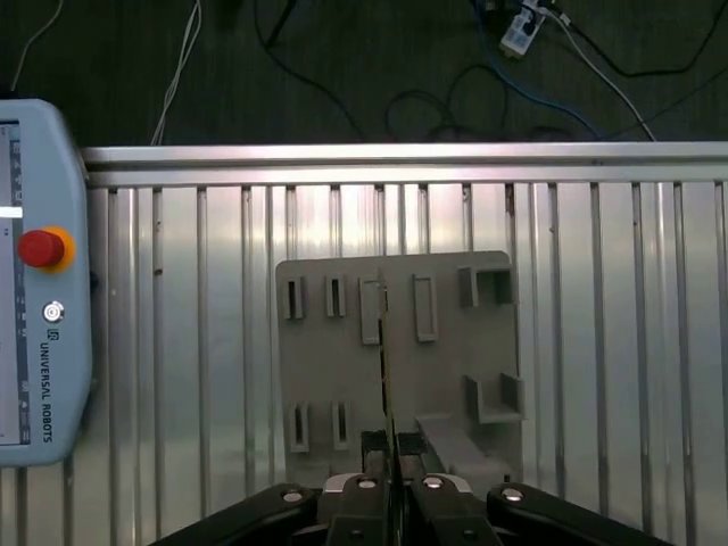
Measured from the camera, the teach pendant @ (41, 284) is 356 mm away.
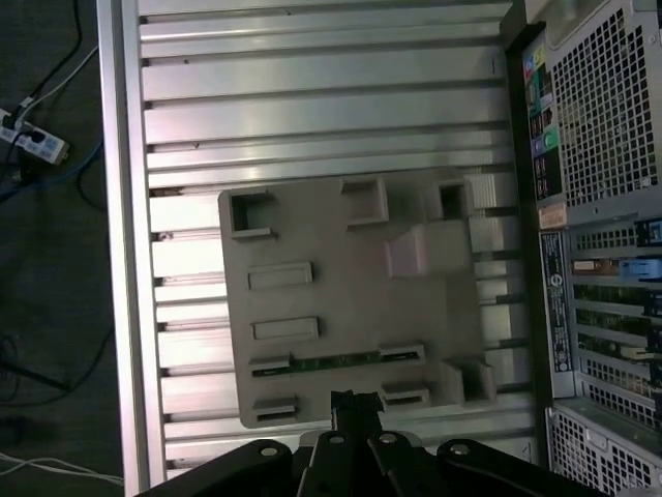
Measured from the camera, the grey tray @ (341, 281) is 356 mm away.
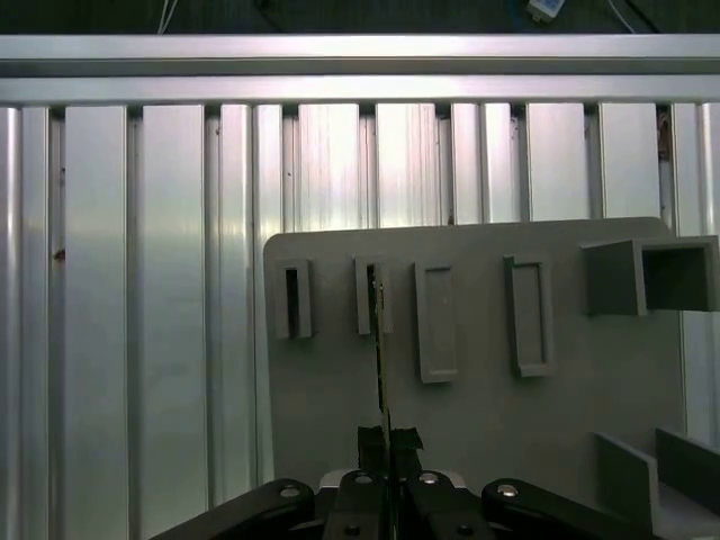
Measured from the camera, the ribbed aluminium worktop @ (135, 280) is 227 mm away.
